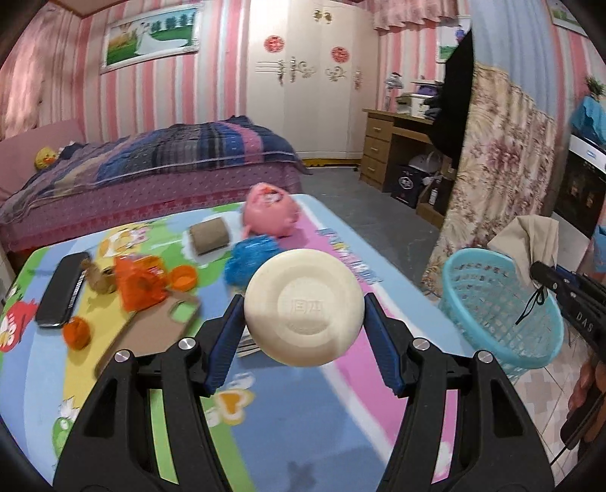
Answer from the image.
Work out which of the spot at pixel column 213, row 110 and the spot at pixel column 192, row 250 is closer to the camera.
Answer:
the spot at pixel column 192, row 250
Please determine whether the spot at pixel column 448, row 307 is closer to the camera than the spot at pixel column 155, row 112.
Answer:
yes
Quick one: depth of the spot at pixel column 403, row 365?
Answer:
6.5 cm
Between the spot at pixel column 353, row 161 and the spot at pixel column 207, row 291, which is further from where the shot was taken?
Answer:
the spot at pixel column 353, row 161
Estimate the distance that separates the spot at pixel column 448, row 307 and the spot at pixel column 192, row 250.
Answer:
36.5 cm
